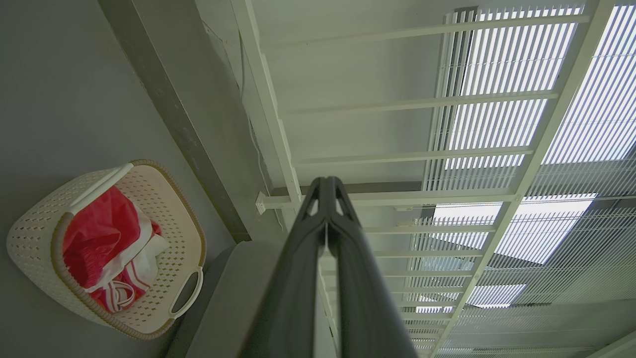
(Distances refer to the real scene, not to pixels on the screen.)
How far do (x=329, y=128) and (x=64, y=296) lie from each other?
36.43 inches

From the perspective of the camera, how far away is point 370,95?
3.130ft

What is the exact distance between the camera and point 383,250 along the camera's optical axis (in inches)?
50.10

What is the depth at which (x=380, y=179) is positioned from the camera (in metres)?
1.187

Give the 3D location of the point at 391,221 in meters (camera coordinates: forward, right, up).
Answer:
(1.217, 0.377, -0.253)

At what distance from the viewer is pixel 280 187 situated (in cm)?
116.4

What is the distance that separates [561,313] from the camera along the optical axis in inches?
65.19

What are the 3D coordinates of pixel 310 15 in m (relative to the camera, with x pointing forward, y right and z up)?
(0.769, -0.018, 0.500)

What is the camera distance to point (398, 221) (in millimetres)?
1199

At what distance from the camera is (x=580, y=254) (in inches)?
50.17

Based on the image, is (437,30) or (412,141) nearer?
(437,30)

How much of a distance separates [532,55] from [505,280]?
1.378 meters

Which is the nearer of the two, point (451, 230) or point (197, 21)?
point (197, 21)

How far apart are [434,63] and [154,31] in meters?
0.853

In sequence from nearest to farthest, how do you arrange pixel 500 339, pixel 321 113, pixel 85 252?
pixel 85 252 < pixel 321 113 < pixel 500 339

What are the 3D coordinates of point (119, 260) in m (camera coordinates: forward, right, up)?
(0.423, -0.356, -0.162)

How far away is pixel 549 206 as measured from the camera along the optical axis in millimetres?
1104

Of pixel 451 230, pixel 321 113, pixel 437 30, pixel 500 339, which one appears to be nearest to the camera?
pixel 437 30

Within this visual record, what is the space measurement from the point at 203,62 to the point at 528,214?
5.051 feet

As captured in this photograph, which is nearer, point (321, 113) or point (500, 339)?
point (321, 113)

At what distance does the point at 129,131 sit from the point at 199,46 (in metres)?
0.319

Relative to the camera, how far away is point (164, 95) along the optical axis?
584 mm

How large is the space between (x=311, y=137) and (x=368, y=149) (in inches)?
10.45
